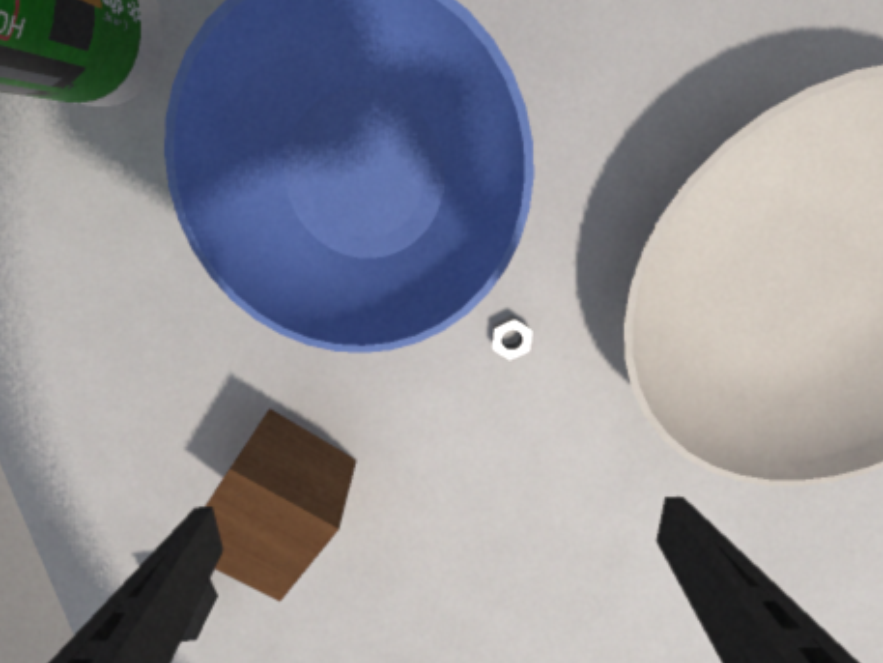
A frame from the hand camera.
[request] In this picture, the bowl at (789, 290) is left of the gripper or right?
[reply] right
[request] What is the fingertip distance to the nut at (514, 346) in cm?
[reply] 13.0 cm
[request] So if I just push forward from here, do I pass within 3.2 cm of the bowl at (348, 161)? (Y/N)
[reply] N
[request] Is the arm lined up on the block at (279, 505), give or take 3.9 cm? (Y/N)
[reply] N
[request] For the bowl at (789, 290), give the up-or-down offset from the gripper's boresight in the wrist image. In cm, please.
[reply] 1.9 cm up
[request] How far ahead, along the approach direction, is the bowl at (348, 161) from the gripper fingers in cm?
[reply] 12.6 cm
